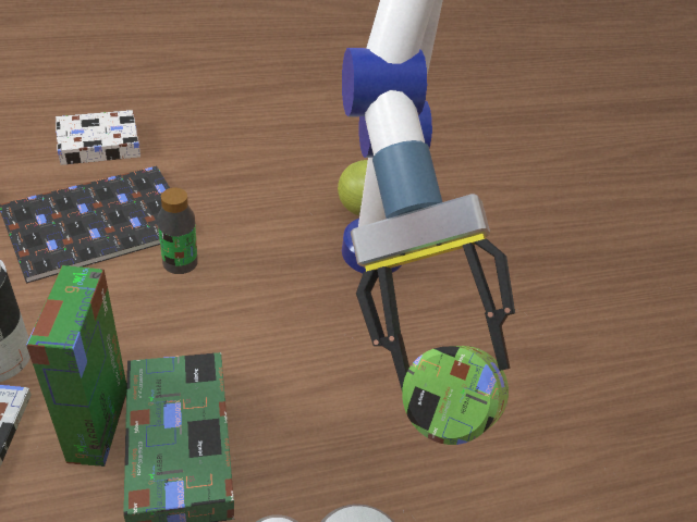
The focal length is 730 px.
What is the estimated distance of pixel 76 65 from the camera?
1.212 meters

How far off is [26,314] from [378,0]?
3.233 feet

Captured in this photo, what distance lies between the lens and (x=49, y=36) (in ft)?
4.164

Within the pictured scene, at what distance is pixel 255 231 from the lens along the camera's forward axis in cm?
97.1

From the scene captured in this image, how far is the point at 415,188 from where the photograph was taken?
2.132ft

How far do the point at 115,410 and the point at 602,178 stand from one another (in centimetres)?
79.3

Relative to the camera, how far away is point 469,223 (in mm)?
637

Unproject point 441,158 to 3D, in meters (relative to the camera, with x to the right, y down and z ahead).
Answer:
(0.144, -0.159, 1.128)

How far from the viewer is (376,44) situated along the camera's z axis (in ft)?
2.200

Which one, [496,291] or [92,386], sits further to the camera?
[496,291]

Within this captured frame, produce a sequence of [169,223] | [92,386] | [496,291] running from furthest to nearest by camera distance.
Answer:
1. [496,291]
2. [169,223]
3. [92,386]

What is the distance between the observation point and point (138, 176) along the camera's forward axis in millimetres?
1011

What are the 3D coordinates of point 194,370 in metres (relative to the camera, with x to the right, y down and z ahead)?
(-0.160, 0.113, 0.757)

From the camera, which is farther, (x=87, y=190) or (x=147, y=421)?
(x=87, y=190)

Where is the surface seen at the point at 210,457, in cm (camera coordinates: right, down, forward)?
(-13.0, 18.5, 68.9)

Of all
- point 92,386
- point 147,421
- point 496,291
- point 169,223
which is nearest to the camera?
point 92,386

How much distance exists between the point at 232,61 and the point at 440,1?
0.649 m

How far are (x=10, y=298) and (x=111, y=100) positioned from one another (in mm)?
521

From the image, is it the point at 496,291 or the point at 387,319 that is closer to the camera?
the point at 387,319

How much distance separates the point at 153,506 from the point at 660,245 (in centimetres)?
76.3

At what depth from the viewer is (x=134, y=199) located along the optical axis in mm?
977

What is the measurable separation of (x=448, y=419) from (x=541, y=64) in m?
0.963

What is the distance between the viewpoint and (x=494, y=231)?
1019 mm
